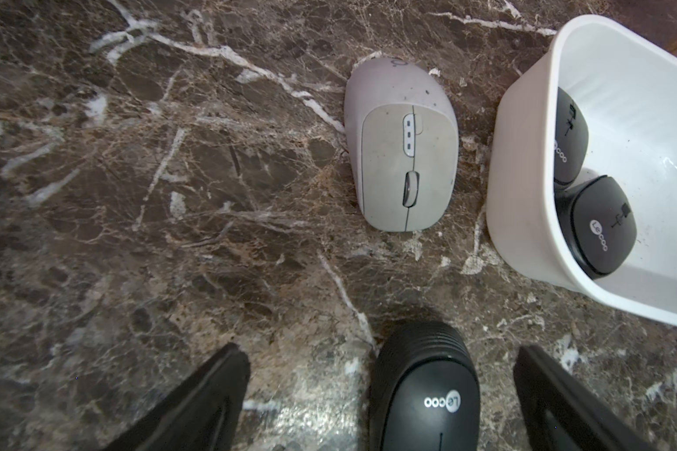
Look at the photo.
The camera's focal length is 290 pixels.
**From where the fingers are now, what move reaches the white mouse @ column 400, row 124? Give all three directions. (in m)**
right 0.011, up 0.048, forward 0.095

**How far left/right must the TCP travel to sit in line with the plain black mouse @ column 596, row 215? (in m)**
right 0.148

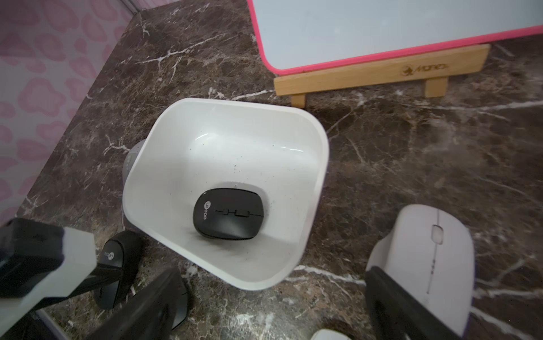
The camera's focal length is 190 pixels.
**How far left/right must the TCP travel to sit in line with the white mouse @ column 425, row 253? (in m)**
right 0.125

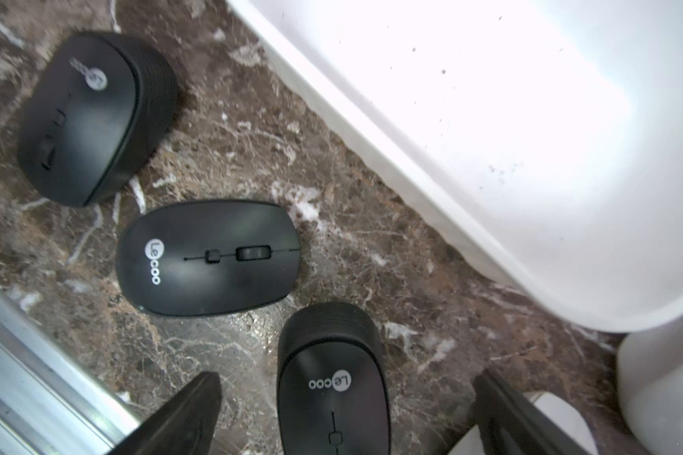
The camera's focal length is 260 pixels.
**How far left/right must the TCP travel to sit in line with the black mouse @ column 101, row 105? (in m)**
left 0.126

